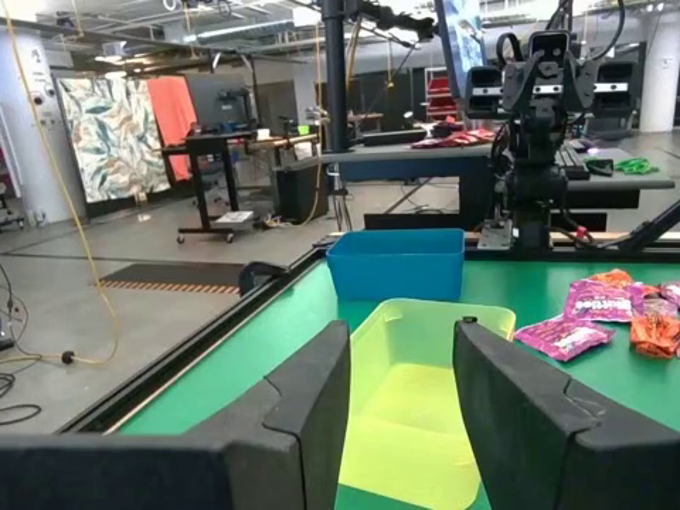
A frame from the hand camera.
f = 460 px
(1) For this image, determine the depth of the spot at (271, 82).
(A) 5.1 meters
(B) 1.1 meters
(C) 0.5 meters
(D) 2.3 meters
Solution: A
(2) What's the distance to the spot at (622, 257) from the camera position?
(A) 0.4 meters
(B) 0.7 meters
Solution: B
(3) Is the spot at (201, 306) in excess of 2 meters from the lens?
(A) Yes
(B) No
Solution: A
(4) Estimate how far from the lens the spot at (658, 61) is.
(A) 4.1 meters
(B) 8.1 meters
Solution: A
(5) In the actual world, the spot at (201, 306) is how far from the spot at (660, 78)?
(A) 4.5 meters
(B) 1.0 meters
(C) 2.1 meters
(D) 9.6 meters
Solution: A
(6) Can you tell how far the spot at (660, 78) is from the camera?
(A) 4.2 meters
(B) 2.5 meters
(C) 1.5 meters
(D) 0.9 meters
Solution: A
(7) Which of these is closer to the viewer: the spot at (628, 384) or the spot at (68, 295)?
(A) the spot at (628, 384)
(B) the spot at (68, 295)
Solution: A
